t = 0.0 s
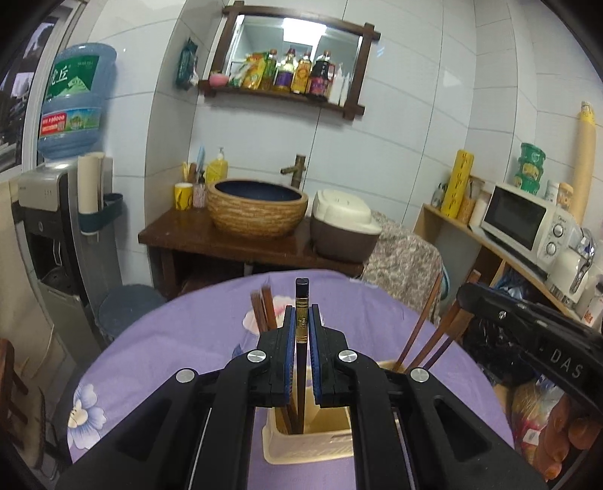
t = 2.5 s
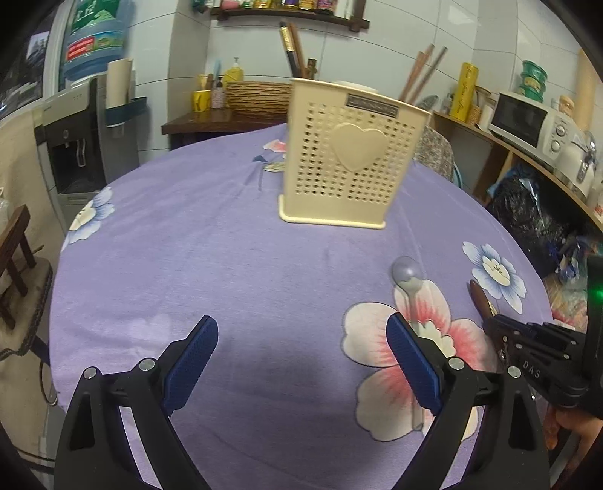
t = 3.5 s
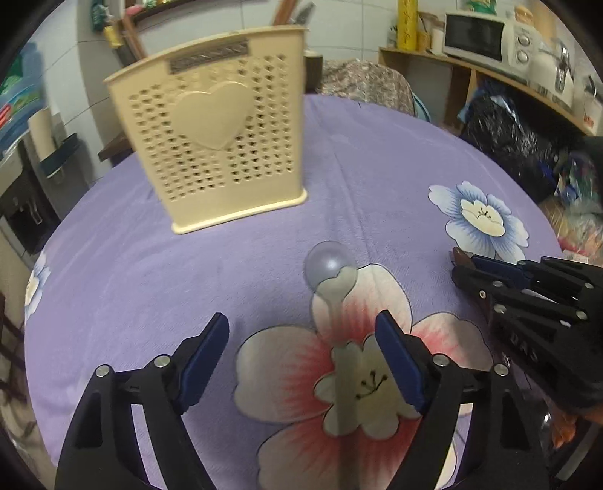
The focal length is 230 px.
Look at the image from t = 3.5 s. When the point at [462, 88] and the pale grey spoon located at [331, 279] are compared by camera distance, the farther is the point at [462, 88].
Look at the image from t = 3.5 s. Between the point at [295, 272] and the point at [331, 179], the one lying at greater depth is the point at [331, 179].
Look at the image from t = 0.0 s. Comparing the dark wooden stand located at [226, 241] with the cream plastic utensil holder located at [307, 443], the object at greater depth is the dark wooden stand.
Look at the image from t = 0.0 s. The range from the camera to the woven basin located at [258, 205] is 68.0 centimeters.
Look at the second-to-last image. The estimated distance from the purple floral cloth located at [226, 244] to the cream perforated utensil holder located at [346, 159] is 14.4 centimeters.
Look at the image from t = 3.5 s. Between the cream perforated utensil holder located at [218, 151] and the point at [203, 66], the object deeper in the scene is the cream perforated utensil holder located at [218, 151].
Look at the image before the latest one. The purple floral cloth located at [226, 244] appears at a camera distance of 21.6 centimeters.
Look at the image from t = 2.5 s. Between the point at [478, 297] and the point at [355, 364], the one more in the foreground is the point at [355, 364].
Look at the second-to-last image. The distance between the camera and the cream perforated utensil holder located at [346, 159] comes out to 21.1 centimeters.
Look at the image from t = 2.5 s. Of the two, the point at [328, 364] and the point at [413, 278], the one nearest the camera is the point at [328, 364].
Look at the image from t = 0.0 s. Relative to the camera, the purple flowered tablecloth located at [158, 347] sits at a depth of 31.2 centimeters.
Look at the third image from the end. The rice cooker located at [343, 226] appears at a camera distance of 67.2 centimeters.
